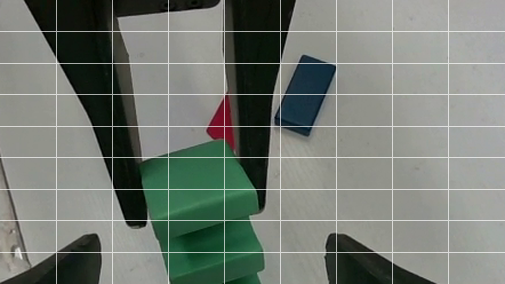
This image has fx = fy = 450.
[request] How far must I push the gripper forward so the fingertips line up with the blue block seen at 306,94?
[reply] About 0.192 m
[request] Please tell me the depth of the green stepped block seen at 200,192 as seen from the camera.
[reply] About 0.134 m
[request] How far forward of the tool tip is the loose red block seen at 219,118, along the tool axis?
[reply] About 0.186 m
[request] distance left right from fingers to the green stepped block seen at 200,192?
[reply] Left: 0.005 m
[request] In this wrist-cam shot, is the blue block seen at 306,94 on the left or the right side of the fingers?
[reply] Right
